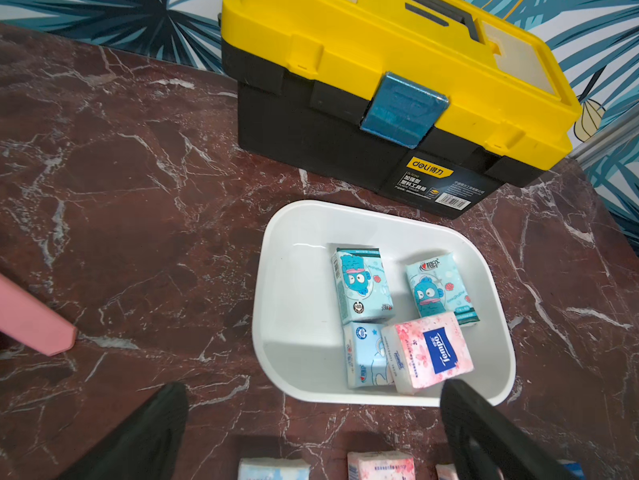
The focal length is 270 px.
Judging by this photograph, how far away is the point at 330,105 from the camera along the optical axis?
0.26m

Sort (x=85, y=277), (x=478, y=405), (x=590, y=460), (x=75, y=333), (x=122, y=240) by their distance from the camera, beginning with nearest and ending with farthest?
(x=478, y=405) < (x=75, y=333) < (x=85, y=277) < (x=122, y=240) < (x=590, y=460)

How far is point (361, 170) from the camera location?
13.73 inches

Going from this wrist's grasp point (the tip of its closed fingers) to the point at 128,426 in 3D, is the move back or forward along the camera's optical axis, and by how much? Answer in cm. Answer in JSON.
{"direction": "back", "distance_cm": 2.6}

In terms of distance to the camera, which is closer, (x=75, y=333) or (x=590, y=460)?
(x=75, y=333)

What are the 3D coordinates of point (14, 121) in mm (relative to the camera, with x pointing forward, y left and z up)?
(280, 329, 120)

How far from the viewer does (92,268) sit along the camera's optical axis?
0.24 m

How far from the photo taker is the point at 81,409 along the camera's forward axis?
0.20 meters

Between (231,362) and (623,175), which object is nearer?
(231,362)

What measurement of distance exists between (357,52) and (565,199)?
1.790 ft

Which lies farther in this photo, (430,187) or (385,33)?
(430,187)

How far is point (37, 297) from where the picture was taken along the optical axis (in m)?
0.22

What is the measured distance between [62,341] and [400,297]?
320 millimetres

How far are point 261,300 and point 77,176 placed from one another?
24.3 centimetres

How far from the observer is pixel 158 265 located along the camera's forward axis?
0.26 m

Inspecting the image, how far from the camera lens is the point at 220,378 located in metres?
0.23

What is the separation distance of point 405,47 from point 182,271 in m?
0.28

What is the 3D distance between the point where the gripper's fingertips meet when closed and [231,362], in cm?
17.5

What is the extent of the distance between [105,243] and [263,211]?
0.16 m

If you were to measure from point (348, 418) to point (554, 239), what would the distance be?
0.46 m

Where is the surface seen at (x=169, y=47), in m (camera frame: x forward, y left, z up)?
(0.395, 0.225, 0.271)

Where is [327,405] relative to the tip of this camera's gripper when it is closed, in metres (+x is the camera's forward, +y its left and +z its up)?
(0.156, -0.009, -0.094)

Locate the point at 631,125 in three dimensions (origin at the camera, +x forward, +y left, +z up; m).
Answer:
(0.572, -0.650, 0.224)

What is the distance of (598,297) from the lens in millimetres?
434

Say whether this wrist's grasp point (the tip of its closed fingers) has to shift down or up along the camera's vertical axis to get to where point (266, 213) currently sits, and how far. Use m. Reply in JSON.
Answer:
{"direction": "up", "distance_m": 0.079}

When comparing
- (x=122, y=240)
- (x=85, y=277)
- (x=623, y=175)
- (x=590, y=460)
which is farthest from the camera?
(x=623, y=175)

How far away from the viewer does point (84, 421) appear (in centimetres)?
19.7
